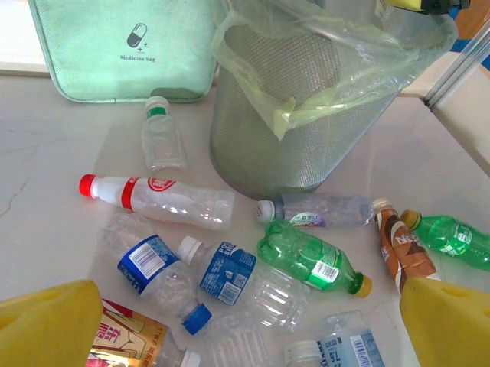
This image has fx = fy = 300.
The width of the green label at (324, 274) is 31 mm.
The true width of the blue label at (232, 265) is 45 mm.
In the real world, the longest dimension of the green label at (324, 274) is about 56 mm.
The green bottle at (308, 259) and the brown bottle at (407, 260) sit about 151 mm from each other.
